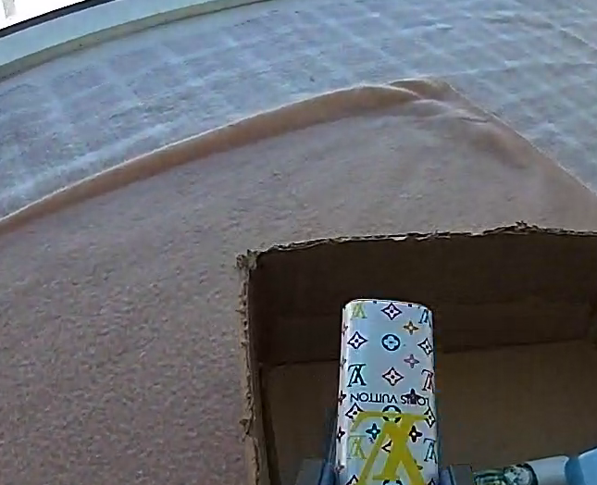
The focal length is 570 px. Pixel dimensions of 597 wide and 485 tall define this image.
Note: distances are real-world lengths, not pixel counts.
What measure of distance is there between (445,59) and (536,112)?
0.293 ft

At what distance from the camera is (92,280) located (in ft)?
0.843

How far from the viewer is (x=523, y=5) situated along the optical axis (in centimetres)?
56.9

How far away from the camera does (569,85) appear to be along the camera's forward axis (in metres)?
0.436

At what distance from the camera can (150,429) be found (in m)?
0.207

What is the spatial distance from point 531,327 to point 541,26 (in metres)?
0.428

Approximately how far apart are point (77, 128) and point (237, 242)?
0.157m

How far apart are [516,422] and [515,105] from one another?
272 mm

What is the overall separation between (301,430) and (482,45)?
1.305 ft

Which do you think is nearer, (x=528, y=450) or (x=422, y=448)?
(x=422, y=448)

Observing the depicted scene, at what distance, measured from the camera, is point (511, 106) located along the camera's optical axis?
396 millimetres

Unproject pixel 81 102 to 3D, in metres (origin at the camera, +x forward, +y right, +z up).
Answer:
(0.373, -0.153, 0.101)

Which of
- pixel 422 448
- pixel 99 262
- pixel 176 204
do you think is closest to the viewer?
pixel 422 448

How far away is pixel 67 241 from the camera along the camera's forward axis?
0.902 ft

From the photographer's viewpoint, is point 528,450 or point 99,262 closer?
point 528,450

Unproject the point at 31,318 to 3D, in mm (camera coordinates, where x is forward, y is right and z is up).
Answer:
(241, -124, -31)

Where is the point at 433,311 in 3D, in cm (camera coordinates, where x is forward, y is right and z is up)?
(21.5, 5.2, -2.6)

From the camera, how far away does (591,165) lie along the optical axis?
0.353 meters

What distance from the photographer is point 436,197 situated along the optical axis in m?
0.308

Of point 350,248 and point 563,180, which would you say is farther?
point 563,180

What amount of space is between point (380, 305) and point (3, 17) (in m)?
0.437

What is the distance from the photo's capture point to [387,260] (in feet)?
0.643

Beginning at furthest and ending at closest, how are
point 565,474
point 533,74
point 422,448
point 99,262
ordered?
point 533,74
point 99,262
point 565,474
point 422,448
